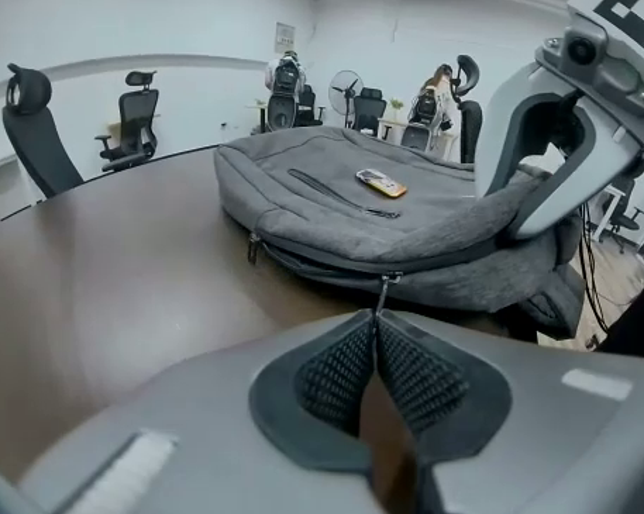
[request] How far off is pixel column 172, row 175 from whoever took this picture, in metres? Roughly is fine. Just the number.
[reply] 0.39
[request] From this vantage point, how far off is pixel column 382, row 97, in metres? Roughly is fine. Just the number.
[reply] 2.51
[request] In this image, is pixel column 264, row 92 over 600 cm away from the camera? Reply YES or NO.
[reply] NO
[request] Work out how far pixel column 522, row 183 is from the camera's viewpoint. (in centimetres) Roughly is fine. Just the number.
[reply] 9
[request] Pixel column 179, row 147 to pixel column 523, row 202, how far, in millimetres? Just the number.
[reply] 3690
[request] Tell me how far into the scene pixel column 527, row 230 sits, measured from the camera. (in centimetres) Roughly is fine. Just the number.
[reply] 8
